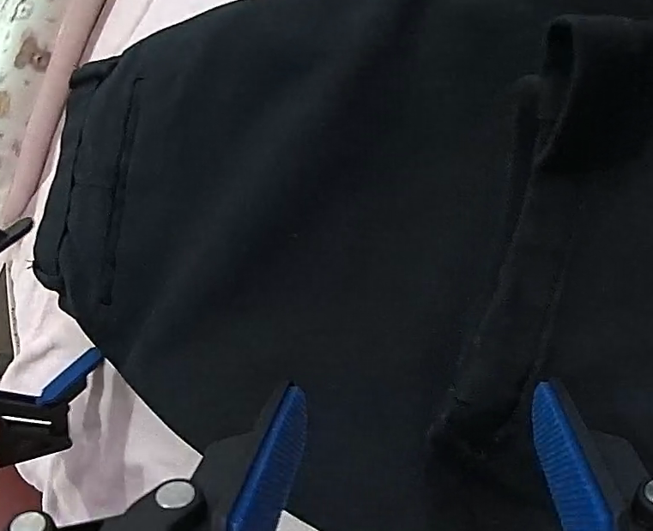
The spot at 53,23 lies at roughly 19 in from the camera.
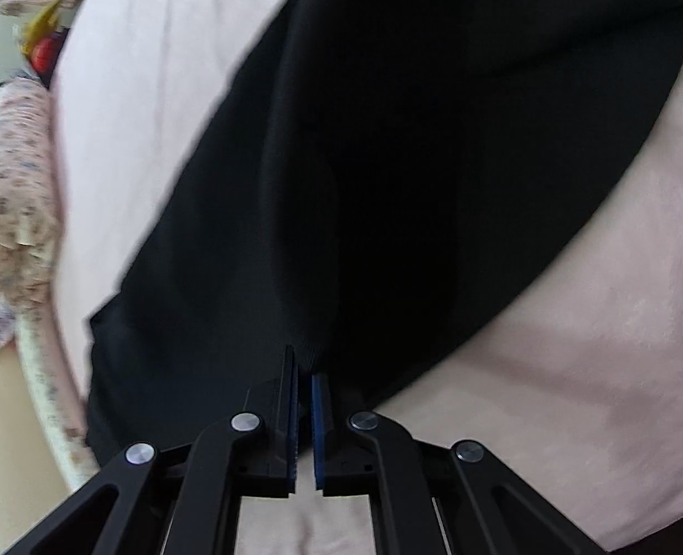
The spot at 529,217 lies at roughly 4 in from the camera.
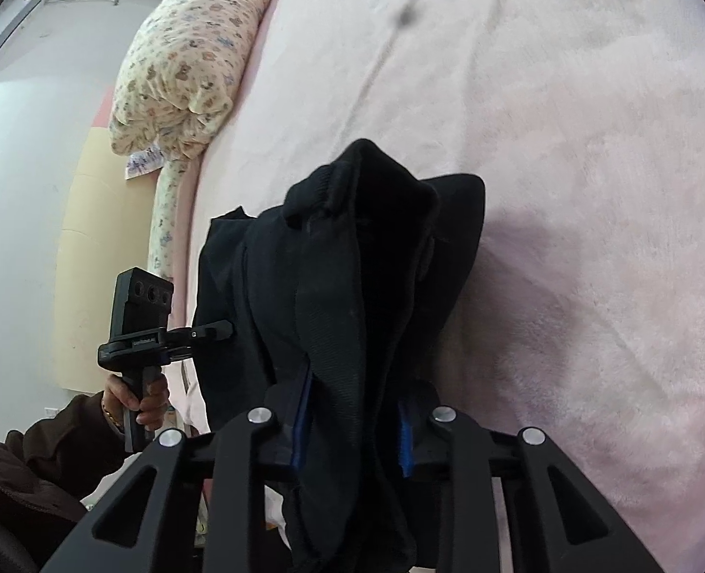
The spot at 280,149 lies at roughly 14 in from the camera.
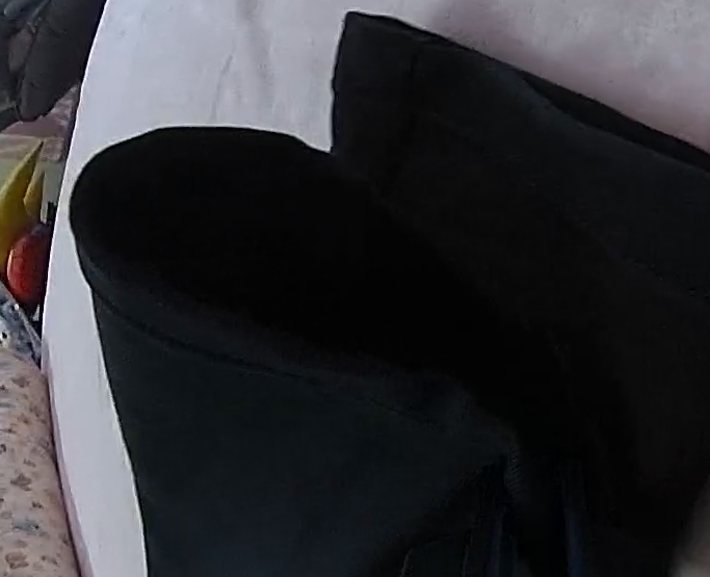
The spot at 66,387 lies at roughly 34 in from the camera.
